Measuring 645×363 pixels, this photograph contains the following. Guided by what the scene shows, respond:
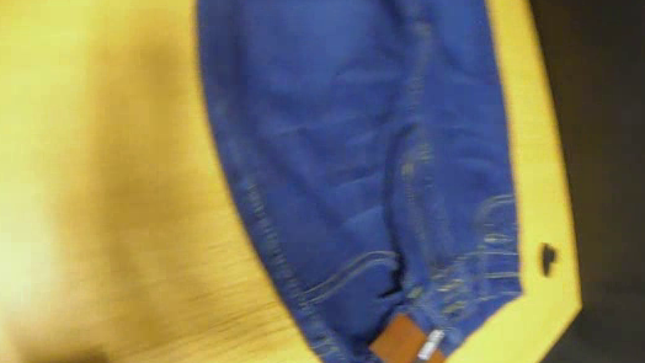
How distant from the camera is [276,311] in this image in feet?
0.72

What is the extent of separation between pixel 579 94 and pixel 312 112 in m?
0.48

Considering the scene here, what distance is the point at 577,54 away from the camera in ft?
1.61

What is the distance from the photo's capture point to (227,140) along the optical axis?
216 millimetres

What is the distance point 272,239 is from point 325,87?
0.386 feet

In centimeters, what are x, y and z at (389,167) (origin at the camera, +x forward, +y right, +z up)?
(29.0, 5.0, 1.1)

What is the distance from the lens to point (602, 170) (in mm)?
490

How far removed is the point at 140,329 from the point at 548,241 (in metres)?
0.52

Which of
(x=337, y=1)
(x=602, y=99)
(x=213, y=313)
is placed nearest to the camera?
(x=213, y=313)

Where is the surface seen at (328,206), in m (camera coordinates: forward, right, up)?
(0.249, 0.003, -0.017)

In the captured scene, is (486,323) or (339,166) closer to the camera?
(339,166)

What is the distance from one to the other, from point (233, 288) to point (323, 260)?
0.200 ft

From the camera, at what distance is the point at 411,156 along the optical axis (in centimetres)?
30.7

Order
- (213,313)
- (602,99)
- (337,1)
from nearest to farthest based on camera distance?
(213,313) < (337,1) < (602,99)

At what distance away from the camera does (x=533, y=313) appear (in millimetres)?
433

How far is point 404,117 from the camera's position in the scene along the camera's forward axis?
1.012 ft

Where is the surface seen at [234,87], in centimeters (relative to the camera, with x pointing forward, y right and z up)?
(22.3, -5.5, 6.1)

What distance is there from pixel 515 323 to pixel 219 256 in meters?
0.37

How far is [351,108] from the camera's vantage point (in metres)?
0.28

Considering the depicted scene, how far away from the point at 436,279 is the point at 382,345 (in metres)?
0.08

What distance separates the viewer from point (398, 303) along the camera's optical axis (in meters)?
0.26

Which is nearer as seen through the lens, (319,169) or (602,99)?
(319,169)
